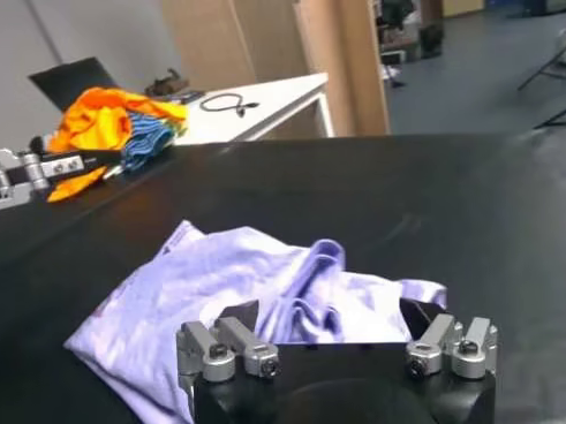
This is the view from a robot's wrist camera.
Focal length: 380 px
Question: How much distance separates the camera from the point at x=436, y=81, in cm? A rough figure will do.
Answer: roughly 364 cm

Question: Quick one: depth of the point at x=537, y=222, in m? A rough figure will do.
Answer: roughly 0.33 m

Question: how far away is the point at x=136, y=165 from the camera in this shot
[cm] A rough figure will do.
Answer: roughly 90 cm

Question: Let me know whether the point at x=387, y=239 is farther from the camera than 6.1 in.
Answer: yes

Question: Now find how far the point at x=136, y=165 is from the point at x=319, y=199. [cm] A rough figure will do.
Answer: roughly 56 cm

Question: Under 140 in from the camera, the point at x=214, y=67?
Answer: yes

